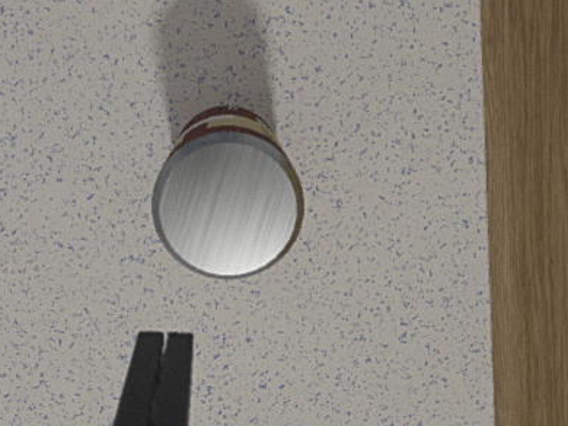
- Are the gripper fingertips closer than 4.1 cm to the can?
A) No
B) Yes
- A)
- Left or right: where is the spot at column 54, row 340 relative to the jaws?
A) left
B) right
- A)
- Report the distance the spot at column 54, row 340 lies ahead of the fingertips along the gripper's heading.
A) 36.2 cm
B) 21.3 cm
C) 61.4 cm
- B)
